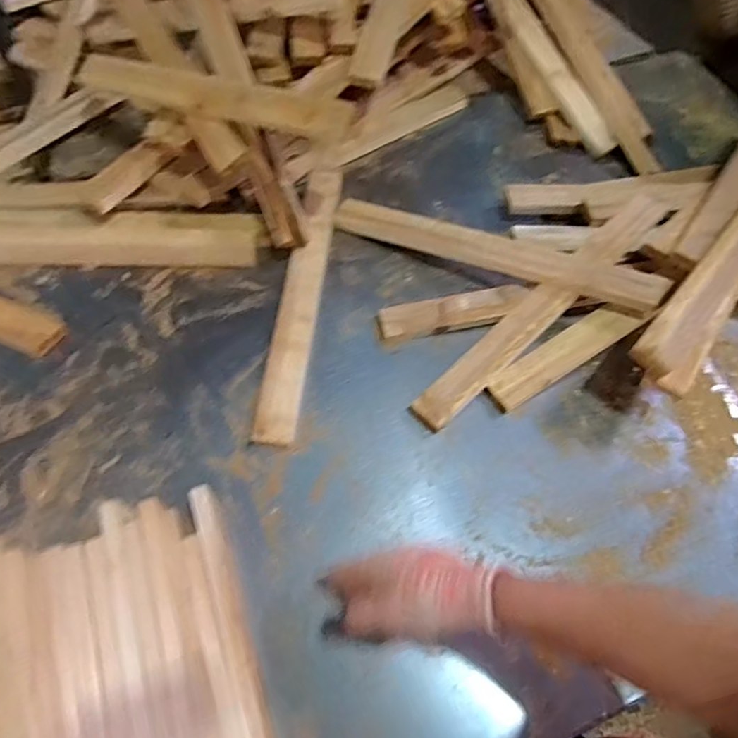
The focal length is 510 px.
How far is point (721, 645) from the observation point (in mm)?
305

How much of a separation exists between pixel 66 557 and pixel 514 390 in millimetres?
558

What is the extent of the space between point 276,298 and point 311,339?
10.4 centimetres

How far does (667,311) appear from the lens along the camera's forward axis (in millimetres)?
633

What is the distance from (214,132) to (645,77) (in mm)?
978

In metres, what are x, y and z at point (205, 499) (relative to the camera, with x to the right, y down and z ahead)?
(-0.180, 0.145, 0.561)

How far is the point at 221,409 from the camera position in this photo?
0.678 metres

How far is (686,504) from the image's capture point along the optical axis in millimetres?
629

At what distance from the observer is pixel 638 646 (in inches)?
13.40

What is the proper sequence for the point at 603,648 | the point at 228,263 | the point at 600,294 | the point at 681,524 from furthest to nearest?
the point at 228,263 → the point at 600,294 → the point at 681,524 → the point at 603,648

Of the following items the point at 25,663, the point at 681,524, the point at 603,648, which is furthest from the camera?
the point at 681,524

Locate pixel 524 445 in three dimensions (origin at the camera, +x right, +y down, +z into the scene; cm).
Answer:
(20.5, 10.3, 66.4)

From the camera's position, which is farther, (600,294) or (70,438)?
(600,294)

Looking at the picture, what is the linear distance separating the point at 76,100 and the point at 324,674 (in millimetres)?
986

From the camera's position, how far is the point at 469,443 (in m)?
0.662

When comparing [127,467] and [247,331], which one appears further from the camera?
[247,331]

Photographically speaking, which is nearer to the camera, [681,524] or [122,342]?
[681,524]

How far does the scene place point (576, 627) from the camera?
0.366 m

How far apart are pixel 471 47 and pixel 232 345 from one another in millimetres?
851

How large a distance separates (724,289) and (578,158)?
17.00 inches

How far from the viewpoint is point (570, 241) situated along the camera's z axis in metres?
0.818

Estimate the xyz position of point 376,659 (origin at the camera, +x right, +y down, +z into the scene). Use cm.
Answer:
(0.8, 31.2, 52.7)

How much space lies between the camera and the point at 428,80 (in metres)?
1.071
